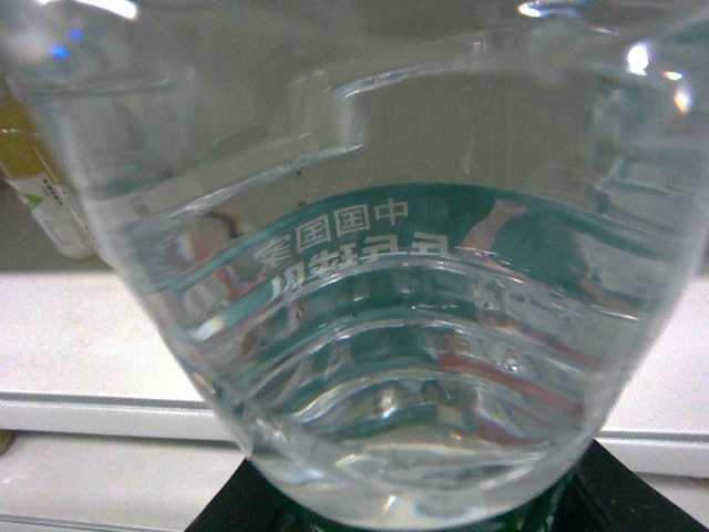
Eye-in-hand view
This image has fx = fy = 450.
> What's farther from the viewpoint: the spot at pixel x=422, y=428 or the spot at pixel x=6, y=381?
I'd go with the spot at pixel x=6, y=381.
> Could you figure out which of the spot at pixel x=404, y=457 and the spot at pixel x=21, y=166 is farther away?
The more distant is the spot at pixel x=21, y=166.
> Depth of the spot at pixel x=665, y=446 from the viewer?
It's roughly 267 millimetres from the lens.
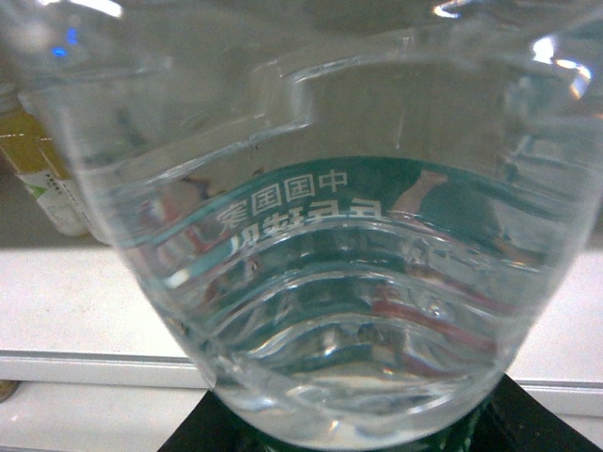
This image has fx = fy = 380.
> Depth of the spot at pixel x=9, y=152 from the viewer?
It's roughly 393 millimetres from the lens.
